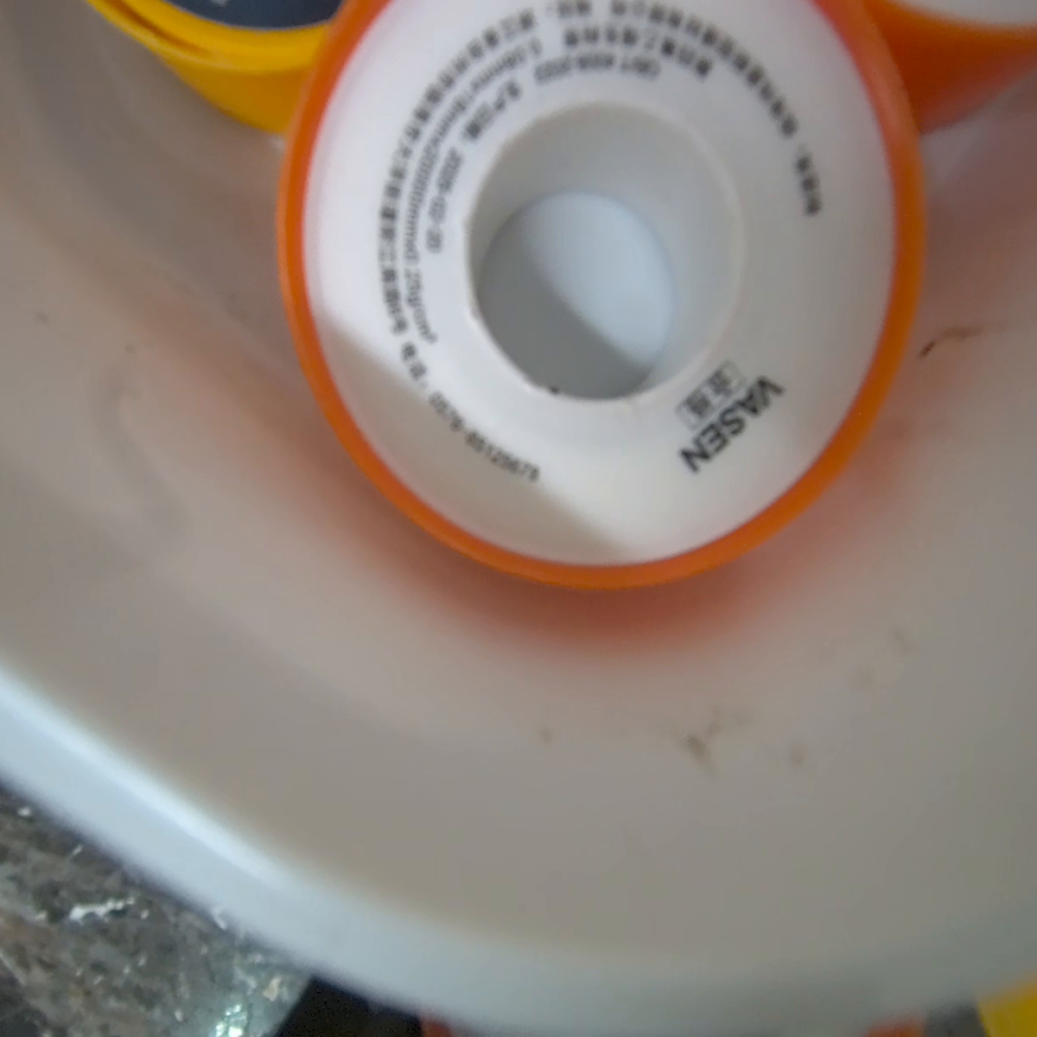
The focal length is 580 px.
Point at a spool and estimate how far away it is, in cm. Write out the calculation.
Location: (693, 142)
Opposite edges: (285, 293), (916, 293)
Span in pixels = 916 − 285 = 631 px
Real span ≈ 7.2 cm
Distance = focal length × real span / span in pixels = 580 × 7.2 / 631 = 6.6 cm
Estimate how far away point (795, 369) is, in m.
0.068
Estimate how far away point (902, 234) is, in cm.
6.6
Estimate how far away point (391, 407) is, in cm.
6.8
